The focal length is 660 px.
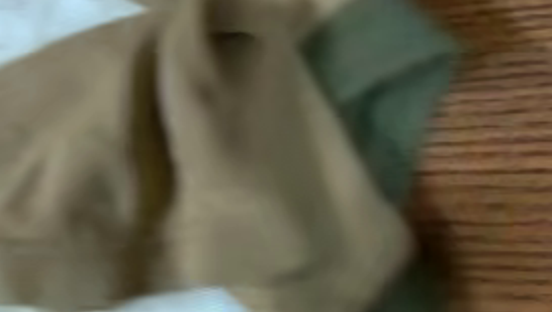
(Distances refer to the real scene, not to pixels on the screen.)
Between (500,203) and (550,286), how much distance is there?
0.018 metres

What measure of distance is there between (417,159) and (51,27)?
9.3 centimetres

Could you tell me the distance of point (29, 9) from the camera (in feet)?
0.535

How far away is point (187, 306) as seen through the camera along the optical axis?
0.480 ft

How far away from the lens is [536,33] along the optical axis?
0.124 meters

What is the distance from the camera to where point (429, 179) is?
0.448 ft

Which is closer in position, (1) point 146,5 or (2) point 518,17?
(2) point 518,17

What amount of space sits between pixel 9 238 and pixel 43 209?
10 millimetres

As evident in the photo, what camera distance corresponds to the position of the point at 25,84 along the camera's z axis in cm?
14.4

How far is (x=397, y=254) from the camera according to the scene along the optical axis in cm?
13.3

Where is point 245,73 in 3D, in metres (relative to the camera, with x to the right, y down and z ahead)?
(-0.006, -0.017, 0.130)

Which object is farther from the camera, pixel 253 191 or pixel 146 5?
pixel 146 5

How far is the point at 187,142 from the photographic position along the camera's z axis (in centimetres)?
12.8

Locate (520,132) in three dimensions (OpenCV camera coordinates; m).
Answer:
(0.047, -0.005, 0.128)

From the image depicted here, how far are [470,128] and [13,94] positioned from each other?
0.099 metres

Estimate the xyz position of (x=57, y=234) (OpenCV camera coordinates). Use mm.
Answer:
(-45, 16, 136)

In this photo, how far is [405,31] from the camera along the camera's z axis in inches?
4.97

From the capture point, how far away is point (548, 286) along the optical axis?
0.131 metres

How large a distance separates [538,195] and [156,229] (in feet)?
0.250
